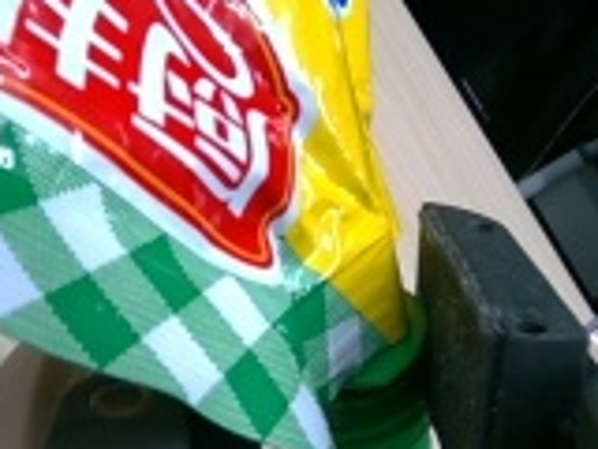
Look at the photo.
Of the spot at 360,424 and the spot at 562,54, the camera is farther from the spot at 562,54.
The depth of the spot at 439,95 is 0.546 m.
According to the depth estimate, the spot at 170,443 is 0.066 m from the camera.
